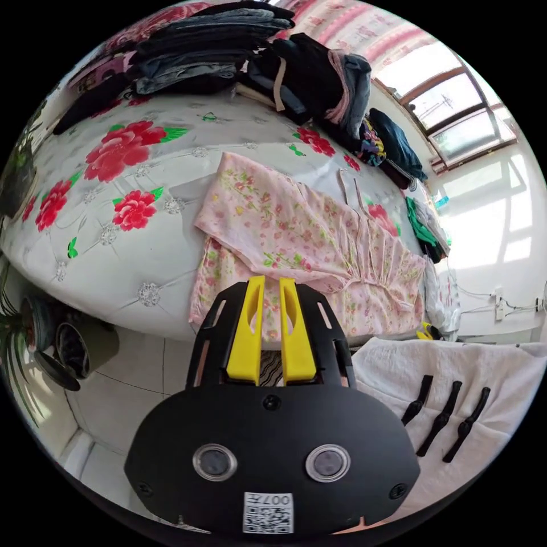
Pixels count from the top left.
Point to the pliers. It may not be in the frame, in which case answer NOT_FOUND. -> NOT_FOUND
